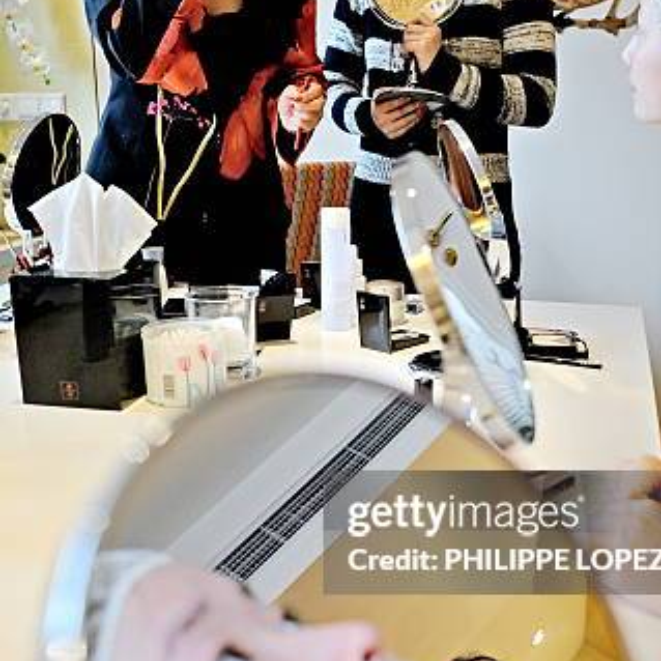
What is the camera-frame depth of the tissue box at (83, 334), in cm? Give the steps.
Edge pixels: (13, 317), (158, 317)
Real size across the line of sight ≈ 19.2 cm
Size in the image = 158 − 13 = 145 px
Focal length ≈ 880 px
Distance = focal length × real size / size in the image = 880 × 19.2 / 145 = 116.5 cm
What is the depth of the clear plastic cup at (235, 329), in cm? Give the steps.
Edge pixels: (228, 286), (228, 376)
Real size across the line of sight ≈ 13.1 cm
Size in the image = 376 − 286 = 90 px
Distance = focal length × real size / size in the image = 880 × 13.1 / 90 = 128.1 cm
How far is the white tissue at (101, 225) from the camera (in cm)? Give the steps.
Edge pixels: (53, 272), (148, 213)
Real size across the line of sight ≈ 16.6 cm
Size in the image = √((148 − 53)² + (272 − 213)²) = 112 px
Distance = focal length × real size / size in the image = 880 × 16.6 / 112 = 130.4 cm
